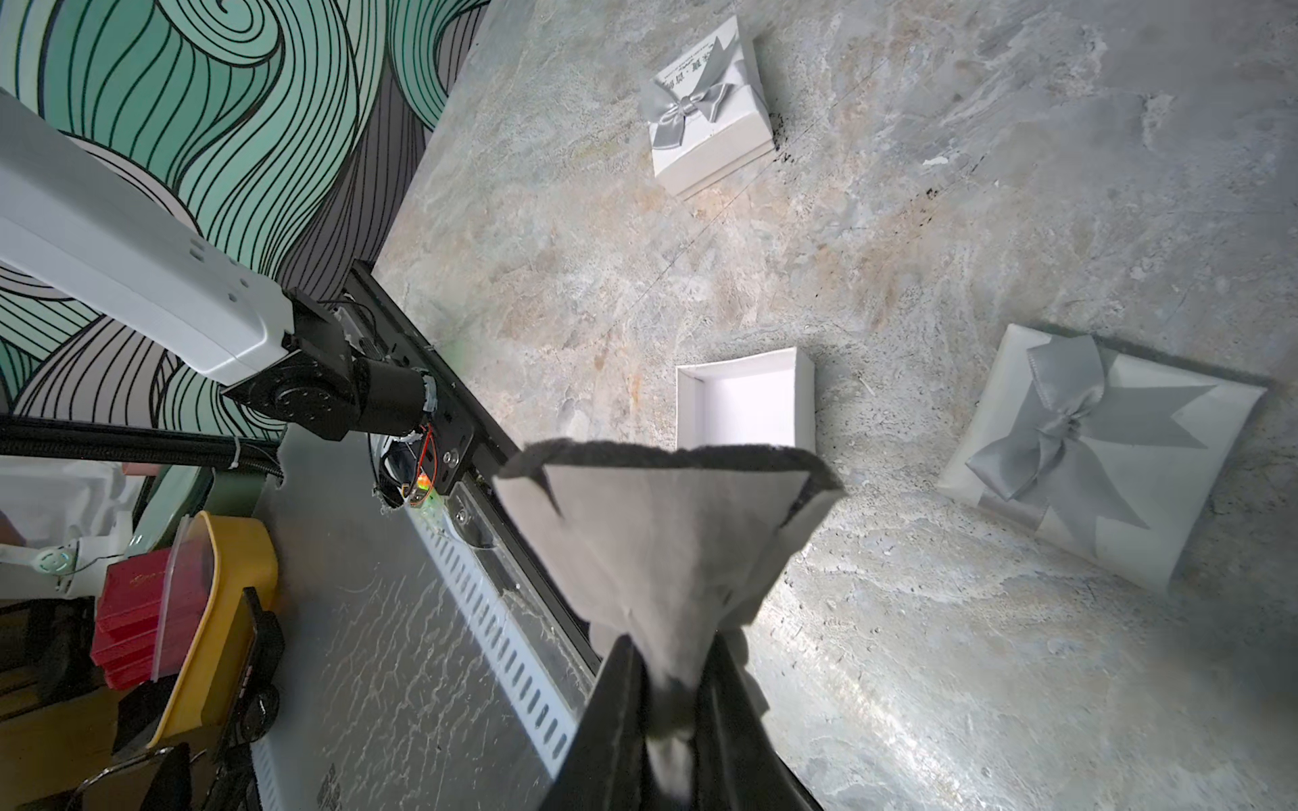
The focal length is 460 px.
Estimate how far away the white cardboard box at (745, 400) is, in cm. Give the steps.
Physical size: about 8.2 cm
Opposite edges: (677, 400), (813, 400)
Apparent size = 813 - 677 = 136 px
Depth = focal length * physical size / apparent size = 460 * 8.2 / 136 = 27.7 cm
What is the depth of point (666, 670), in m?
0.07
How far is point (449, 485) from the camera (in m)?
0.40
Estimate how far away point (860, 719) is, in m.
0.21
